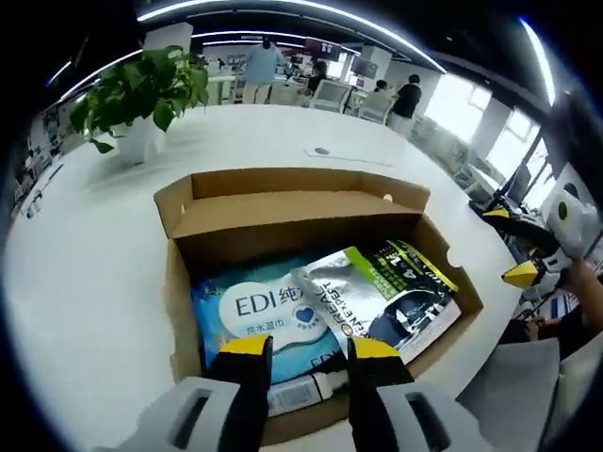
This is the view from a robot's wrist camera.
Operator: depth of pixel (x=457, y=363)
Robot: about 19.7 cm
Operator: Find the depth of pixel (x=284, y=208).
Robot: about 21.5 cm
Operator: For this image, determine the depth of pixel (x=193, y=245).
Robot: about 14.4 cm
